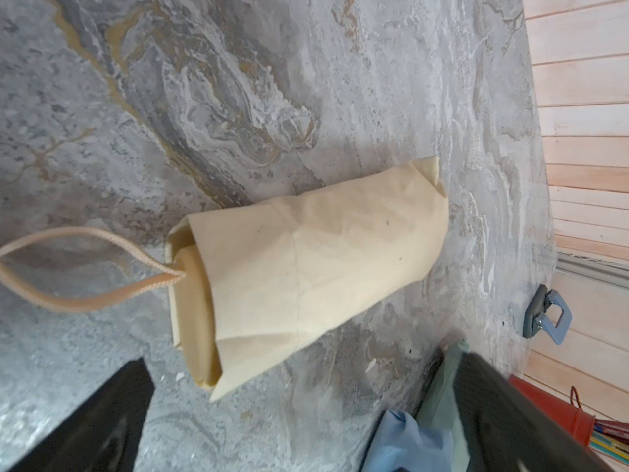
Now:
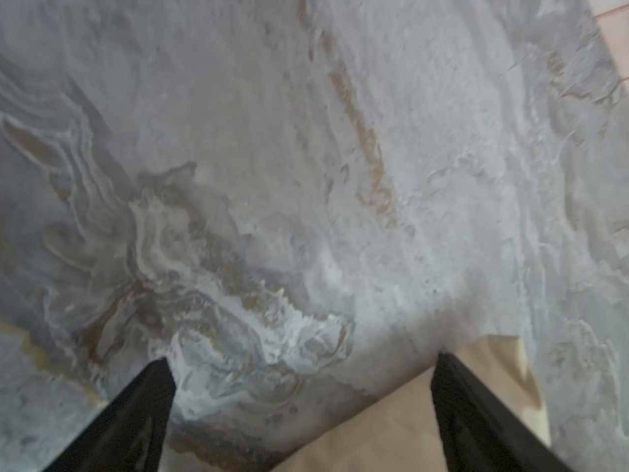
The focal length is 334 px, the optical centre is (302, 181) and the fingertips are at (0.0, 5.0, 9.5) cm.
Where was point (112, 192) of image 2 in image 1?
out of view
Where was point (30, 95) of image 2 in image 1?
out of view
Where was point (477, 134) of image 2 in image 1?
[422, 4]
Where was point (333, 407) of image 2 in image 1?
[298, 184]
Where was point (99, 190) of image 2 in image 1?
out of view
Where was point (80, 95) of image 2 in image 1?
out of view
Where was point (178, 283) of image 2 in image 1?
[189, 21]
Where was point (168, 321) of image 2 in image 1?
[179, 52]
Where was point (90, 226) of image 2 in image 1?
out of view
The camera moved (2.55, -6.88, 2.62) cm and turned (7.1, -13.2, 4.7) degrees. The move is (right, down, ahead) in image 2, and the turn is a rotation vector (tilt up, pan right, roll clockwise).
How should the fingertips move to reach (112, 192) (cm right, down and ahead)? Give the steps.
In image 1: out of view, so can't triangulate
Depth by eye ≈ 10.1 cm
Right of the camera = (x - centre x) * depth / focal length = (112 - 302) * 10.1 / 334 = -5.7 cm
Down from the camera = (y - centre y) * depth / focal length = (192 - 181) * 10.1 / 334 = 0.3 cm
From the fingertips = (right, down, depth) - fingertips = (-5.7, 0.3, 10.1) - (0.0, 5.0, 9.5) = (-5.7, -4.7, 0.6) cm
Between the fingers? no
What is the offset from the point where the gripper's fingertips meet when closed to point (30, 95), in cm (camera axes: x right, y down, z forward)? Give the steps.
In image 1: out of view, so can't triangulate
Depth by eye ≈ 9.1 cm
Right of the camera = (x - centre x) * depth / focal length = (30 - 302) * 9.1 / 334 = -7.4 cm
Down from the camera = (y - centre y) * depth / focal length = (95 - 181) * 9.1 / 334 = -2.3 cm
From the fingertips = (right, down, depth) - fingertips = (-7.4, -2.3, 9.1) - (0.0, 5.0, 9.5) = (-7.4, -7.3, -0.4) cm
Between the fingers? no
